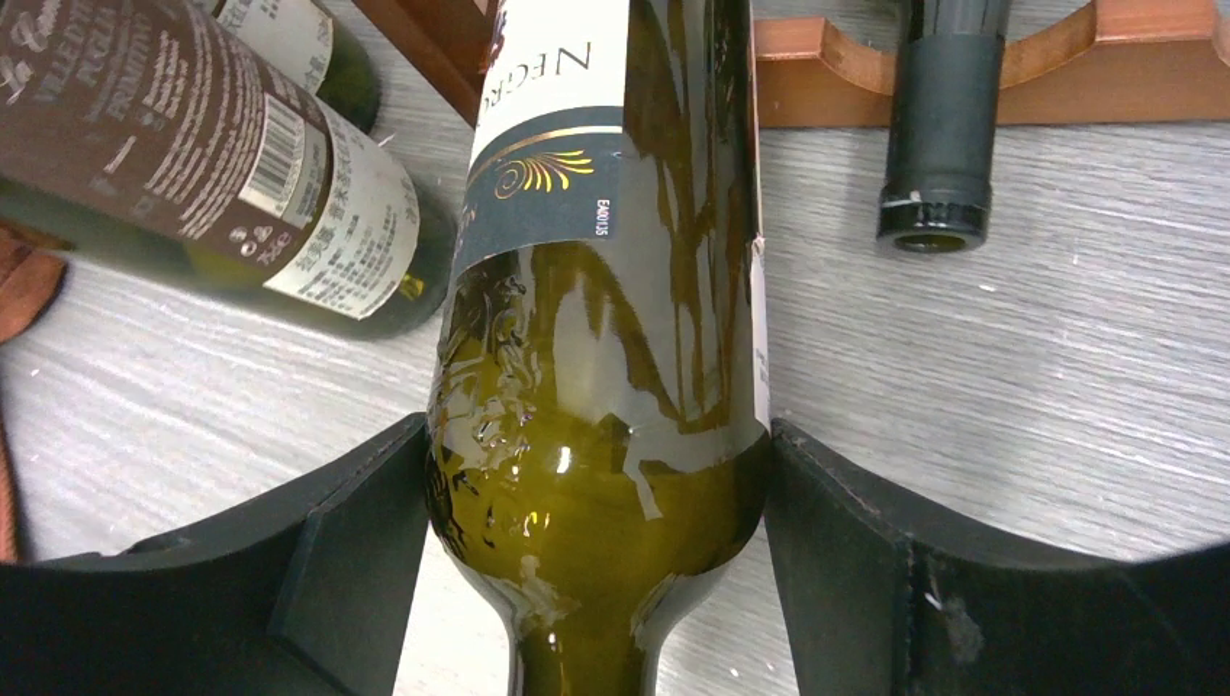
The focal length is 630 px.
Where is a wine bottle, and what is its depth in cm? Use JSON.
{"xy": [924, 174], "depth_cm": 17.3}
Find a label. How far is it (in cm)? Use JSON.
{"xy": [549, 131], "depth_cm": 12.6}
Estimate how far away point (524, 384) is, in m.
0.109
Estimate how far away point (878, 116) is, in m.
0.215
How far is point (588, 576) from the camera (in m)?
0.100
